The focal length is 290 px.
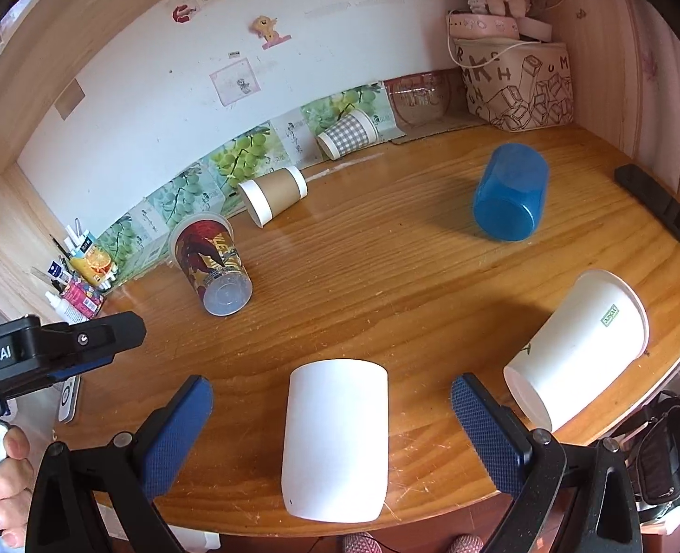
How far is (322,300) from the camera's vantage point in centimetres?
26.5

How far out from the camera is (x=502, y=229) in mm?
225

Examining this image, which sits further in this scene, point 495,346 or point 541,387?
point 495,346

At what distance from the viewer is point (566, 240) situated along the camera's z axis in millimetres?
212

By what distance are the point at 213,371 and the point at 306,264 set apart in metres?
0.149

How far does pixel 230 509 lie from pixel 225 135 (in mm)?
540

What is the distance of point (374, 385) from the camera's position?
0.150 m

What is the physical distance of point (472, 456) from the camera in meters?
0.138

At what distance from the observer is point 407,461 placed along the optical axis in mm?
150

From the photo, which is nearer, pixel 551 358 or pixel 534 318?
pixel 551 358

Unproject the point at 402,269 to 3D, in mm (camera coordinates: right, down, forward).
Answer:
(57, -7, 259)

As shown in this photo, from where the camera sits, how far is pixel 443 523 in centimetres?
12.0

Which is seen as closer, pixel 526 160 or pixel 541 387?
pixel 541 387

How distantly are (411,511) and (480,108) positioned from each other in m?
0.580

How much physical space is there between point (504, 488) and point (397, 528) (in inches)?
4.57

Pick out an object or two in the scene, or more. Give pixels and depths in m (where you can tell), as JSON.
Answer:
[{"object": "plain white cup", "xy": [336, 437], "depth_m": 0.126}, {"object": "wooden table", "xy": [374, 291], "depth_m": 0.252}, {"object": "black phone", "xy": [658, 208]}, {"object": "white paper cup", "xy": [578, 346]}]

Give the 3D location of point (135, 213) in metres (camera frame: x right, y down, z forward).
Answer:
(-0.445, -0.147, 0.501)

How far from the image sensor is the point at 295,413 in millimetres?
144
